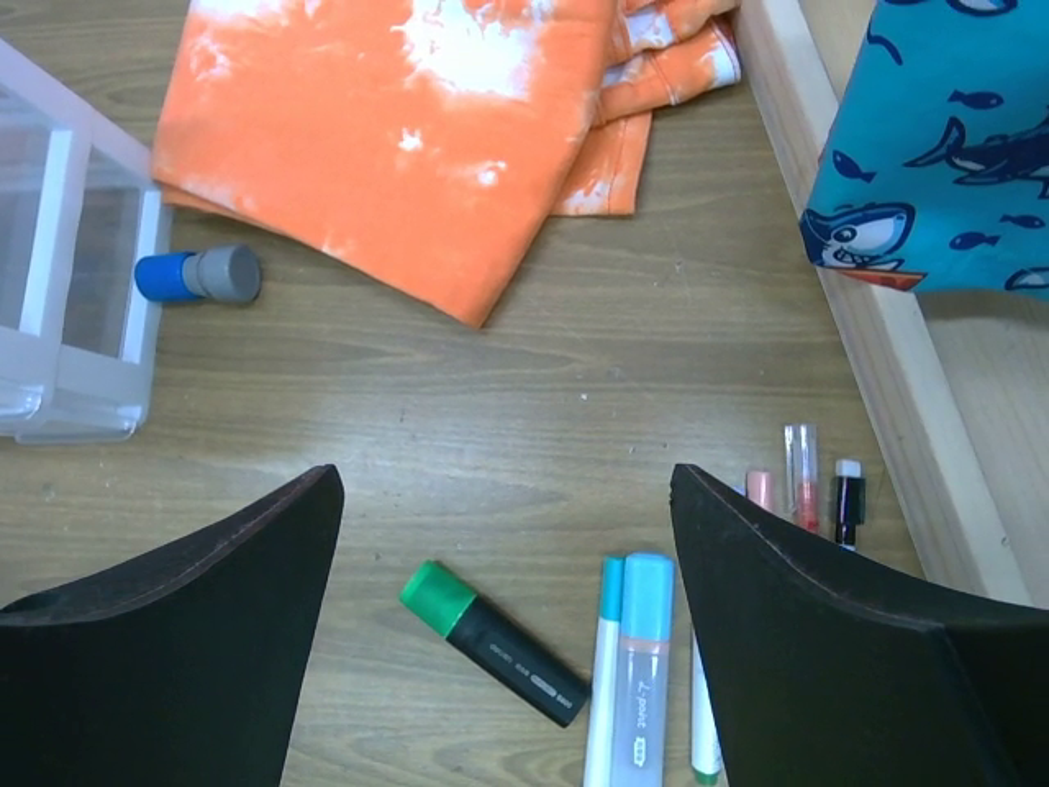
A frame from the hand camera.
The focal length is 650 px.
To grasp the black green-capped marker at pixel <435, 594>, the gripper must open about 25 mm.
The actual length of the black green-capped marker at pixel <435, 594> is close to 103 mm.
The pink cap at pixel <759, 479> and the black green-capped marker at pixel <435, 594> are 173 mm apart.
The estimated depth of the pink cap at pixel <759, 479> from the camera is 322 mm.
